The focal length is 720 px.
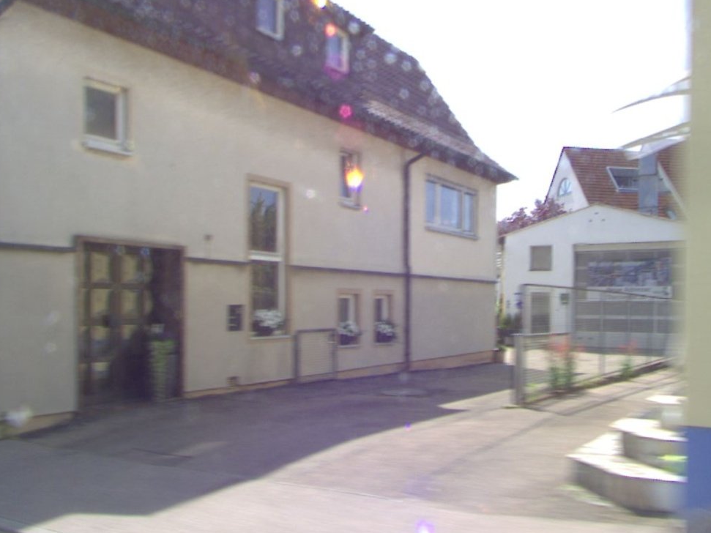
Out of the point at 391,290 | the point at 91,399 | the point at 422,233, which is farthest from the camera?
the point at 422,233

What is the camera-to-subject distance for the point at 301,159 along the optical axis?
12810 millimetres

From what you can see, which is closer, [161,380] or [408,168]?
[161,380]

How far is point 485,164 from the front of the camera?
59.3ft

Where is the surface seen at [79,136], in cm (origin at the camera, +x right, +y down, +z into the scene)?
(-341, -154, 913)

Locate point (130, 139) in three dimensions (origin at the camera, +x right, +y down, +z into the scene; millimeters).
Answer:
(-2995, -1625, 9832)

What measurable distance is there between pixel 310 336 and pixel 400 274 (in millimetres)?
3385

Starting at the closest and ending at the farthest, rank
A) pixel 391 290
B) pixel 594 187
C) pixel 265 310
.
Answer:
pixel 265 310 → pixel 391 290 → pixel 594 187

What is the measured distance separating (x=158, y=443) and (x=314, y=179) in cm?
645

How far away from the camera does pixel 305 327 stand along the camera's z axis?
1272 cm

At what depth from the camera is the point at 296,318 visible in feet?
41.1

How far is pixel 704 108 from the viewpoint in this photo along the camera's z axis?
424cm

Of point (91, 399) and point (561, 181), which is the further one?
point (561, 181)

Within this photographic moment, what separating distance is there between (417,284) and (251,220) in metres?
5.65

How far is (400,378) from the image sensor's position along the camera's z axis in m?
14.8

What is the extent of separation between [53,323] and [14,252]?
0.91 metres

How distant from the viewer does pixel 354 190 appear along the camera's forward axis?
14523 mm

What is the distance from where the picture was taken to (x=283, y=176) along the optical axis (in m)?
12.3

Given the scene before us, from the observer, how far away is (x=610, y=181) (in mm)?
50779

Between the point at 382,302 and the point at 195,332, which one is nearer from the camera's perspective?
the point at 195,332

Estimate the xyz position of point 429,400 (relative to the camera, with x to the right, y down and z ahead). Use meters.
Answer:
(1.17, 2.03, 11.25)

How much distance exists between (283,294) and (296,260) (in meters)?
0.64

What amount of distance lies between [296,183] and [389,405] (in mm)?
4294
